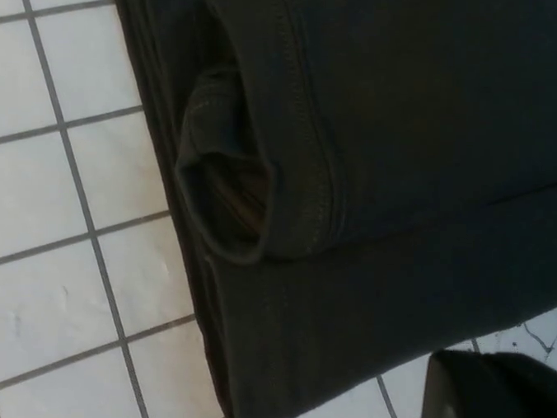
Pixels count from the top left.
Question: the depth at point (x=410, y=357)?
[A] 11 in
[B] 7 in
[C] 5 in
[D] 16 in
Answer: A

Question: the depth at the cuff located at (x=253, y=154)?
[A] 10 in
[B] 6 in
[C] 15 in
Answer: A

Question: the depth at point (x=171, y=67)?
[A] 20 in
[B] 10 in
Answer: B

